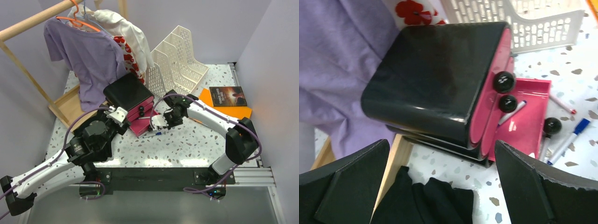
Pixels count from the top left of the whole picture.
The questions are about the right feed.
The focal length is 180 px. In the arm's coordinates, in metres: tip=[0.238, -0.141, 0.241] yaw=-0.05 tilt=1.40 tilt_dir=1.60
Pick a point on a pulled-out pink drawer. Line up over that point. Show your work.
Pulled-out pink drawer: pixel (528, 107)
Where the gripper would land: (492, 186)
Gap right in the picture ≈ 0.090 m
Gap up in the picture ≈ 0.140 m
Picture right, in the arm's axes = (cos(yaw), sin(yaw)) = (cos(-0.05), sin(-0.05)) = (0.999, -0.050)
Picture up, in the arm's axes = (-sin(yaw), cos(yaw)) = (0.050, 0.999)
Move = gap right × picture right + gap up × picture up = 0.090 × (0.999, -0.050) + 0.140 × (0.050, 0.999) = (0.097, 0.135) m
Goal = tip + move = (0.238, -0.141) + (0.097, 0.135) = (0.335, -0.006) m
Length of the move = √(0.097² + 0.135²) = 0.166 m
Lined up already (within 0.02 m)? 0.166 ≥ 0.02, so no
